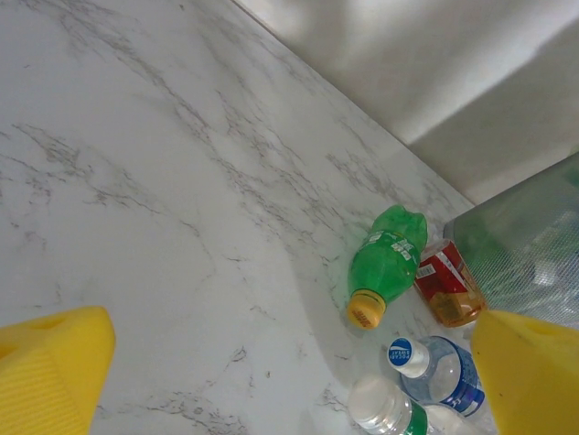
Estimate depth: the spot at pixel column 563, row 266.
43.2 cm.
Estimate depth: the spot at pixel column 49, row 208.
20.8 cm.
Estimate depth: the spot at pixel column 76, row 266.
20.4 cm.
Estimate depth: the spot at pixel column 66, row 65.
25.7 cm.
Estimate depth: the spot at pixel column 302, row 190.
37.8 cm.
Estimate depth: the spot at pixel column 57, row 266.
19.7 cm.
